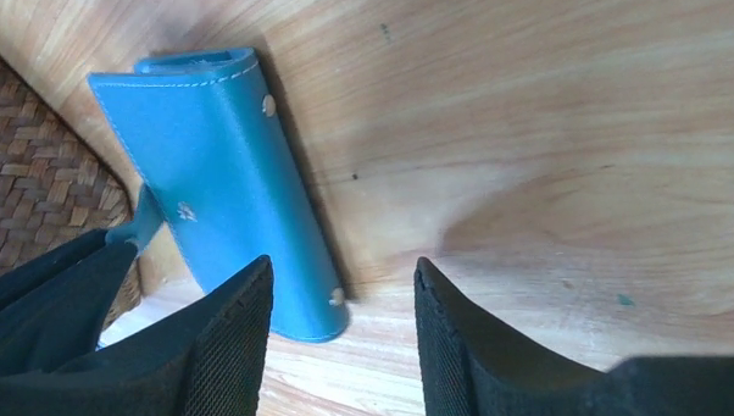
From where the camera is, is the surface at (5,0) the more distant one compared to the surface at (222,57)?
yep
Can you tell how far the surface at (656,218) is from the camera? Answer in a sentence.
The range from the camera to the surface at (656,218) is 10.2 centimetres.
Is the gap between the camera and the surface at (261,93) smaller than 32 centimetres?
yep
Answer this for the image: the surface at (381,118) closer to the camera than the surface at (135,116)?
yep
